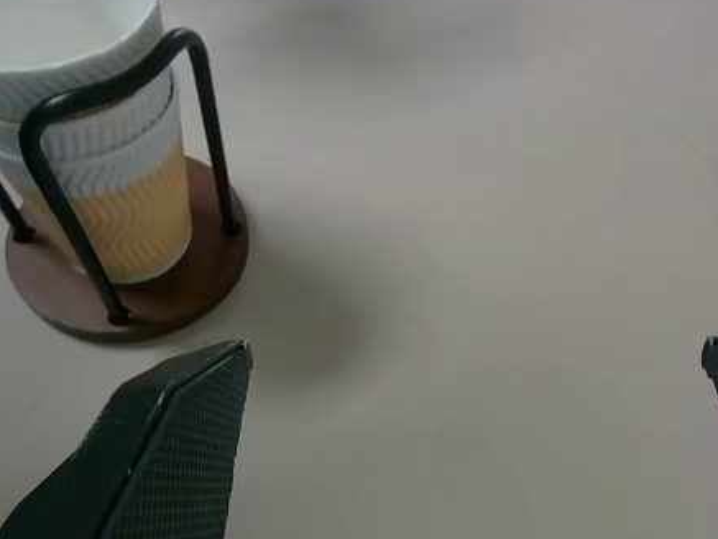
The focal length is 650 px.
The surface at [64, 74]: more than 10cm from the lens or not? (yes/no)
yes

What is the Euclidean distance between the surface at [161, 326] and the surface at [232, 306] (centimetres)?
Close to 3.3cm.

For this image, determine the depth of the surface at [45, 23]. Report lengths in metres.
The surface at [45, 23] sits about 0.217m away.

